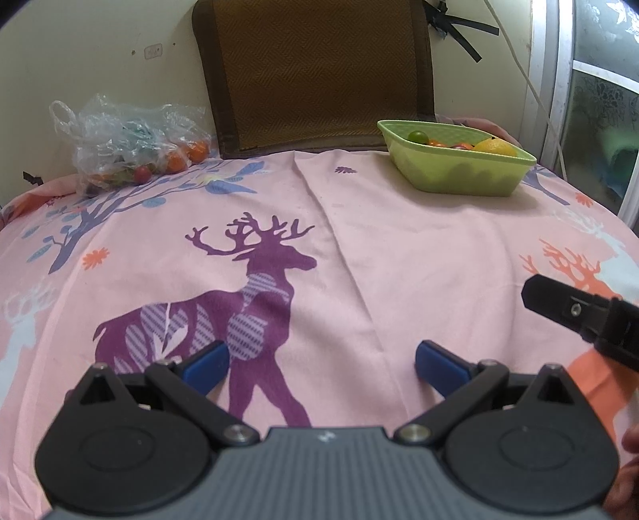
Between the surface at (447,223) and the surface at (563,152), the nearer to the camera turns out to be the surface at (447,223).
Depth-wise, the surface at (134,191) exceeds the surface at (465,369) by 0.245 m.
When the surface at (284,56) and the surface at (271,271) are compared by camera distance, the farther is the surface at (284,56).
In camera coordinates, the surface at (203,126) has a depth of 0.422 m.
The straight-line distance between the surface at (134,191) and the surface at (447,223) is 0.392 m.
